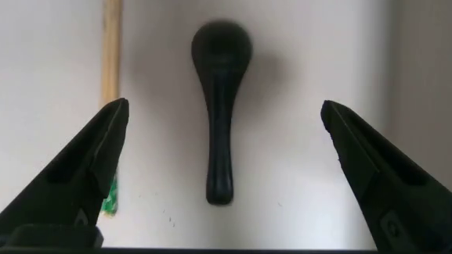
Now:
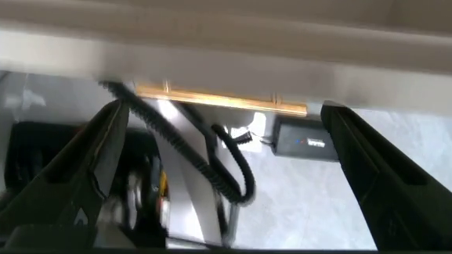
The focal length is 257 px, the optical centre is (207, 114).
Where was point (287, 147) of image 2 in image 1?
out of view
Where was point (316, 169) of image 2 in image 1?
out of view
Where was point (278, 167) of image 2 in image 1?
out of view
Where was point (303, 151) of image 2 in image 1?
out of view
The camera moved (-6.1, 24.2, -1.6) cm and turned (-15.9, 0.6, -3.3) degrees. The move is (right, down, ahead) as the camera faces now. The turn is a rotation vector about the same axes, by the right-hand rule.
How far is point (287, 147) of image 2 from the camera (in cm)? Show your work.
In image 1: out of view, so can't triangulate
Depth by eye ≈ 66.7 cm
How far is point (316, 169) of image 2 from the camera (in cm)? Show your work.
In image 1: out of view, so can't triangulate
Depth by eye ≈ 70.7 cm
